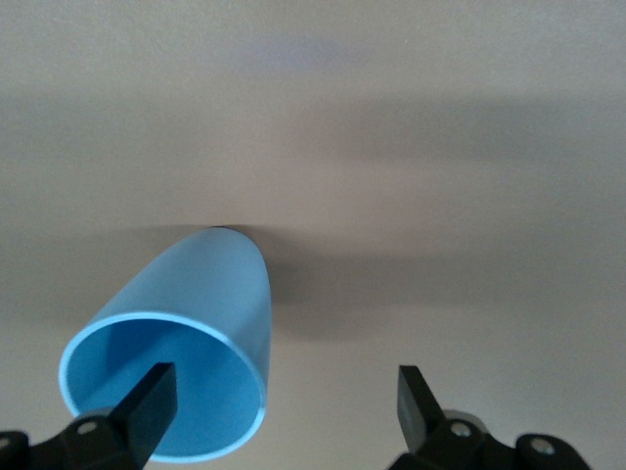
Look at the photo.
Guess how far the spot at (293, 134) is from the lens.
approx. 8.2 inches
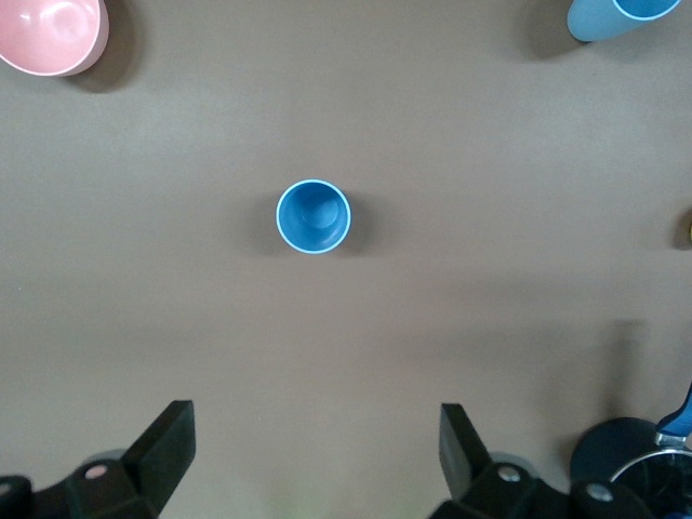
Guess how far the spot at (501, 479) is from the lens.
approx. 4.0 inches
